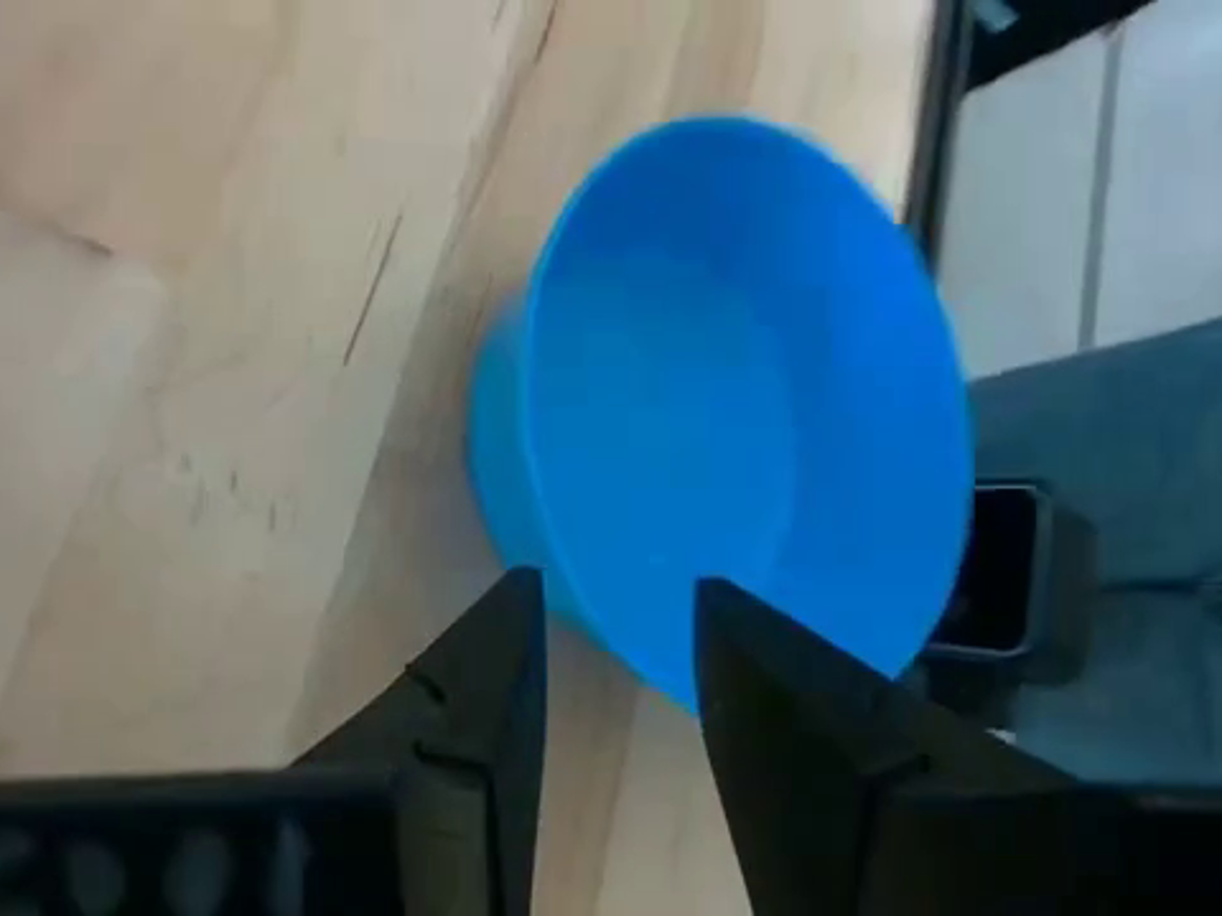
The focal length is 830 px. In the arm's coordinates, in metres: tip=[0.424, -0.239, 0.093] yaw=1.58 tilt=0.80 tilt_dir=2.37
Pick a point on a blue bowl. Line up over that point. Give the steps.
Blue bowl: pixel (719, 428)
Going straight down, the gripper lands at: (405, 615)
Error right in the picture ≈ 0.079 m
Error up in the picture ≈ 0.046 m
Picture right, in the arm's axes = (cos(yaw), sin(yaw)) = (cos(1.58), sin(1.58)) = (-0.009, 1.000)
Picture up, in the arm's axes = (-sin(yaw), cos(yaw)) = (-1.000, -0.009)
Move = error right · picture right + error up · picture up = 0.079 · (-0.009, 1.000) + 0.046 · (-1.000, -0.009) = (-0.047, 0.079) m
Goal = tip + move = (0.424, -0.239) + (-0.047, 0.079) = (0.377, -0.160) m
Length of the move = √((-0.047)² + 0.079²) = 0.092 m
Lined up to begin with (within 0.02 m)? 0.092 ≥ 0.02, so no
